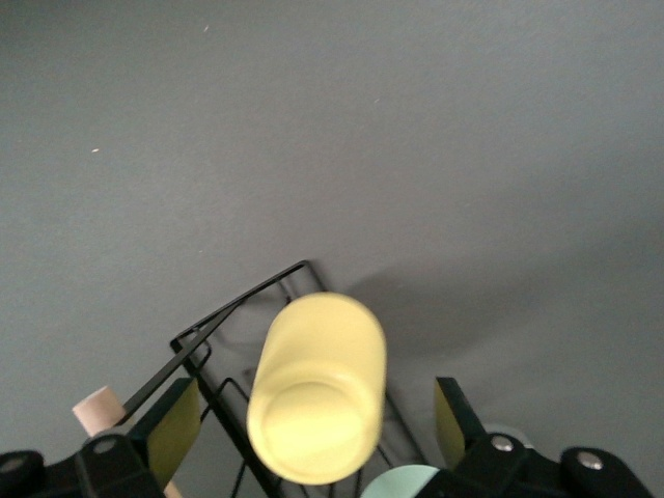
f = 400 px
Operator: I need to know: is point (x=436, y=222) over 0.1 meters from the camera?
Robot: yep
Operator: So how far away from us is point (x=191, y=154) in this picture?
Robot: The depth is 0.309 meters.
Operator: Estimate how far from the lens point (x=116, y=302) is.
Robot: Roughly 0.330 meters from the viewpoint.
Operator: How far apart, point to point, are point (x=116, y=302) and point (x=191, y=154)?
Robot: Estimated: 0.138 meters.
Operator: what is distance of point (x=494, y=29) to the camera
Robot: I'd say 0.284 meters.
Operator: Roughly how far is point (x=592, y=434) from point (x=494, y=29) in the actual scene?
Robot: I get 0.325 meters.
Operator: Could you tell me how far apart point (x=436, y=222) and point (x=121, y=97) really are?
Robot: The distance is about 0.259 meters.
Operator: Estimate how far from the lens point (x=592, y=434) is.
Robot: Somewhere near 0.324 meters.
